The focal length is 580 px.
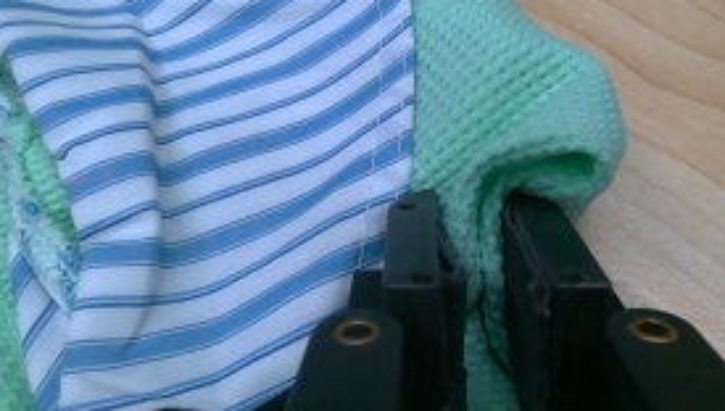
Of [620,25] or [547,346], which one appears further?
[620,25]

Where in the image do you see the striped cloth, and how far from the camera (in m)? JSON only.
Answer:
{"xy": [191, 109], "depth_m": 0.115}

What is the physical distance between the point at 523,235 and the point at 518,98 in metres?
0.025

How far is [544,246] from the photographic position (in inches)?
2.97

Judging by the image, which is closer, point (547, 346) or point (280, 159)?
point (547, 346)

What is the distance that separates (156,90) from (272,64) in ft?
0.077

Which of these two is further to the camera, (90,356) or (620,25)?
(620,25)

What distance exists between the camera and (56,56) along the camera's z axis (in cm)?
10.8

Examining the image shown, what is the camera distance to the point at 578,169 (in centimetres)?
8.8

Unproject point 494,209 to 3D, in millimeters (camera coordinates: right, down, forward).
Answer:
(21, 1, 90)

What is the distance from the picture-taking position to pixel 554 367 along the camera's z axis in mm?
69

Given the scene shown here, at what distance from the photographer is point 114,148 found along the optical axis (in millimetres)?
102

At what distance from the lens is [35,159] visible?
10.6cm

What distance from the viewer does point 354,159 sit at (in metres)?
0.102

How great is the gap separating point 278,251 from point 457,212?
3.0 centimetres

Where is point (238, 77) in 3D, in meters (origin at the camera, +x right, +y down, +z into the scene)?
(-0.025, -0.026, 0.119)

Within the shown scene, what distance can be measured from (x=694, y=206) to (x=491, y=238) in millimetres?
54

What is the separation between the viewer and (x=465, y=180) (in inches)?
3.61
